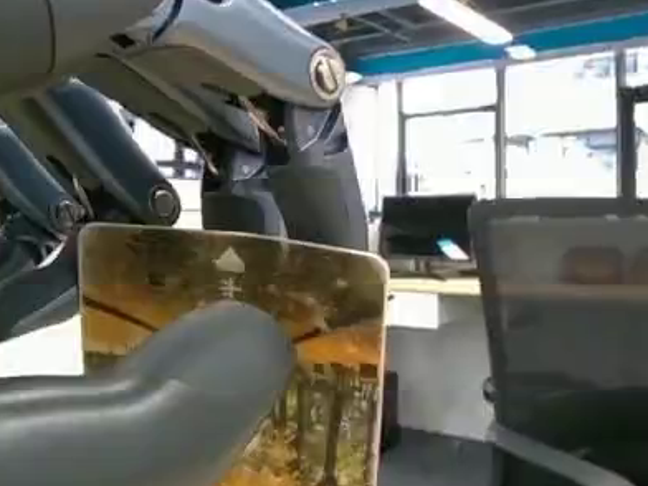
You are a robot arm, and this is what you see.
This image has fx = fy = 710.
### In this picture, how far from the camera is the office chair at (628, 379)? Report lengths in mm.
Close to 1020 mm.

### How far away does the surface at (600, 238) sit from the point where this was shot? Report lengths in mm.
Close to 1082 mm.

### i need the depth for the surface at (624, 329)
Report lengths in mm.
Somewhere near 1042 mm.

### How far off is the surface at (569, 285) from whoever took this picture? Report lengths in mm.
Close to 1050 mm.

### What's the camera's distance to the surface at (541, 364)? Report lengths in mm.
About 1003 mm from the camera.

